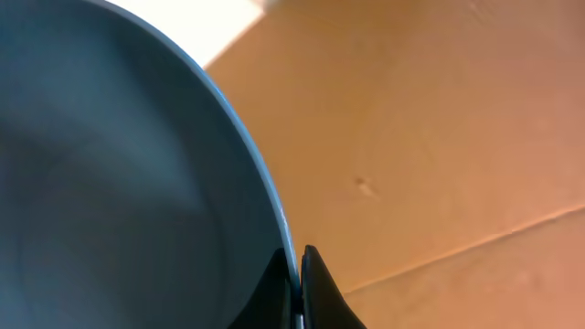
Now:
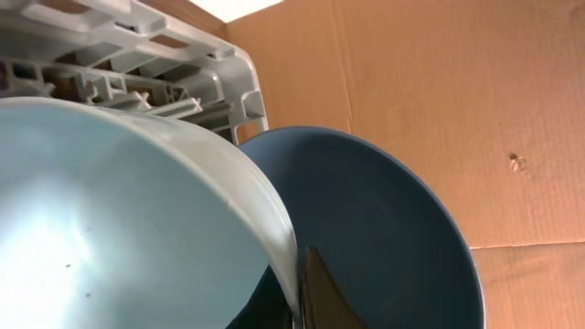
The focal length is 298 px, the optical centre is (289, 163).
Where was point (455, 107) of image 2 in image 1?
[296, 149]
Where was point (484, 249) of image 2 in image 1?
[372, 285]
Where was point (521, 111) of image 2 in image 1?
[349, 137]
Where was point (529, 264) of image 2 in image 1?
[419, 291]
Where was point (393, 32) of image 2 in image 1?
[233, 101]
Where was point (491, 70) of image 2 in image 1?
[312, 109]
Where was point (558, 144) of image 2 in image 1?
[392, 158]
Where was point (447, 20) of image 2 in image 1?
[267, 79]
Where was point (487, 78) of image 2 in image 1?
[312, 116]
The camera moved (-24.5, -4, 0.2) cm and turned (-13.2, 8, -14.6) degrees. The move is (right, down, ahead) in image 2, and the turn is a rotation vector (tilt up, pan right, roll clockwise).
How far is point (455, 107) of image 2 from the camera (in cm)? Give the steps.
Same point in image 1: (296, 149)
Lens distortion: small
Without the rotation = (296, 149) rotated by (13.2, -8, 14.6) degrees = (266, 75)
Parallax in x = 266 − 455 = -189 px
Pixels from centre = 266 − 289 = -23 px
Depth = (focal length × move right − pixels from centre × move ahead) / parallax = (298 × (-24.5) − (-23) × 0.2) / (-189) = (-7301 − (-4.6)) / (-189) = -7296.4 / (-189) = 38.6 cm
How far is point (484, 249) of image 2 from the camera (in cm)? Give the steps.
Same point in image 1: (372, 285)
Lens distortion: small
Without the rotation = (372, 285) rotated by (13.2, -8, 14.6) degrees = (303, 220)
Parallax in x = 303 − 484 = -181 px
Pixels from centre = 303 − 289 = 14 px
Depth = (focal length × move right − pixels from centre × move ahead) / parallax = (298 × (-24.5) − 14 × 0.2) / (-181) = (-7301 − 2.8) / (-181) = -7303.8 / (-181) = 40.4 cm
